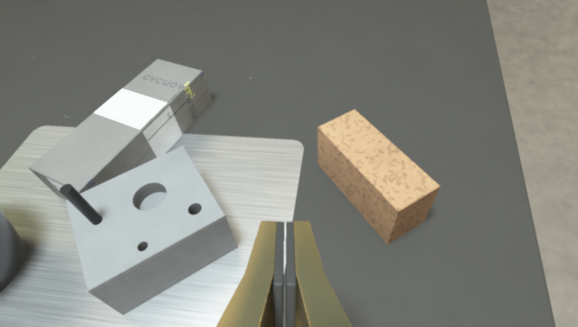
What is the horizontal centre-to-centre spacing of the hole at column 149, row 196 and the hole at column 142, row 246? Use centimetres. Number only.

4.0

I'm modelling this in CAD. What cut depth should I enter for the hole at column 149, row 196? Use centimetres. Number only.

1.2

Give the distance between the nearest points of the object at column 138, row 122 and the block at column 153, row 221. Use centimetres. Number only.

0.9

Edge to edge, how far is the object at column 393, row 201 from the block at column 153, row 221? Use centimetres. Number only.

9.8

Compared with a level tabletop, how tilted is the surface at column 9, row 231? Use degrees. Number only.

78

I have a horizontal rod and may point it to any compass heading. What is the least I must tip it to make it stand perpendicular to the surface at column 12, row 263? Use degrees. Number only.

13

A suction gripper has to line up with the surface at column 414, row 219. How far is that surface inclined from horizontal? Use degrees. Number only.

90

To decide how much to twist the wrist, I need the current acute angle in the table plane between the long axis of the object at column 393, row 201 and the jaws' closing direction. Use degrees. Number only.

59

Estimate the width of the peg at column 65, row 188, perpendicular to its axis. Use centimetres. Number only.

0.7

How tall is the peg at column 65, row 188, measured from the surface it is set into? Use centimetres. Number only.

3.8

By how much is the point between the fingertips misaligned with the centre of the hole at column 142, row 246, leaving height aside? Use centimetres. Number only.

11.2

